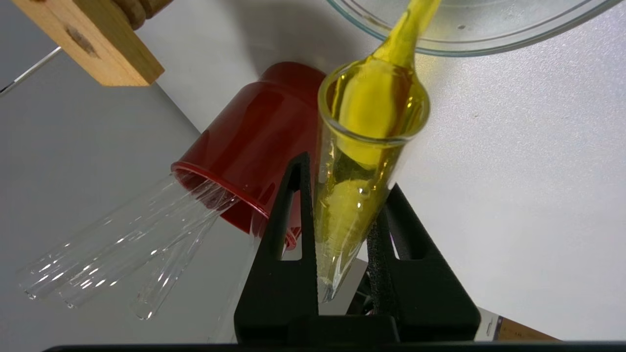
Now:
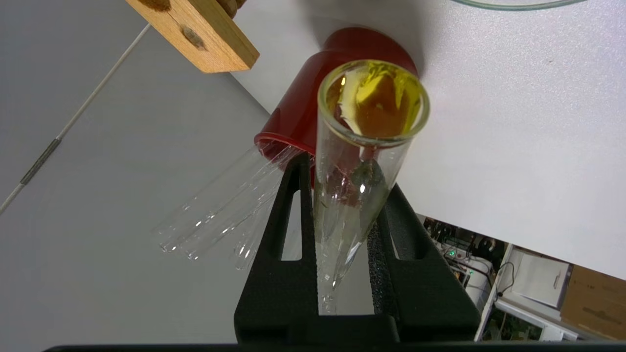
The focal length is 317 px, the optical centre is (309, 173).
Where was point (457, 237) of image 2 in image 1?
hidden
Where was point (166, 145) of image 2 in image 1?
[82, 167]
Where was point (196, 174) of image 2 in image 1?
[117, 202]
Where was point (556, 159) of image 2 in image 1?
[484, 212]
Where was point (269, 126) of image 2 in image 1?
[190, 154]
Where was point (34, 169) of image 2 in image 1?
out of view
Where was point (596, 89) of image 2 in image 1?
[516, 147]
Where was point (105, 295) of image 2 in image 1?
out of view
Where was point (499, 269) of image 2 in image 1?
hidden
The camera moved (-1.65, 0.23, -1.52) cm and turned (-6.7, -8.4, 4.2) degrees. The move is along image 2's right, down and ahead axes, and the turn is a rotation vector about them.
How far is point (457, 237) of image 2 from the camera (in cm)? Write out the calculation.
In image 1: hidden, so can't triangulate
Estimated depth ≈ 245.3 cm
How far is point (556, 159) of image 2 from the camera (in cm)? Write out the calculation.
In image 1: (484, 212)
Lens distortion: small
Corrected for the turn = (484, 212) rotated by (6.7, 8.4, -4.2) degrees = (551, 161)
Parallax in x = 551 − 556 = -5 px, too small to triangulate
Estimated depth ≈ 21.4 cm
